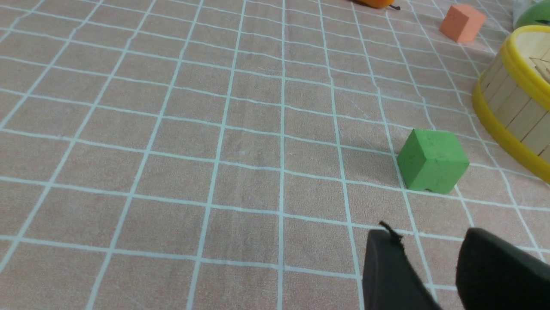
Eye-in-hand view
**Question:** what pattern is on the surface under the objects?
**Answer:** It has a grid of pale bluish lines.

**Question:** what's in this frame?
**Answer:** A gripper's dark fingers over a brownish-grey surface with a pale grid, with a green block, an orange-pink block, a round yellow-rimmed container and some partly visible objects along the top and right.

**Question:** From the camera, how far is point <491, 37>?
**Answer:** 57.9 centimeters

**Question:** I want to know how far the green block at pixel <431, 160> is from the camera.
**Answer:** 27.9 centimeters

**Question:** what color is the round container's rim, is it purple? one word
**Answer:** Yellow

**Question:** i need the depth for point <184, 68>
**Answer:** 36.7 centimeters

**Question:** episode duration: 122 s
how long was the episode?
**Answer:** The episode lasted 122 s.

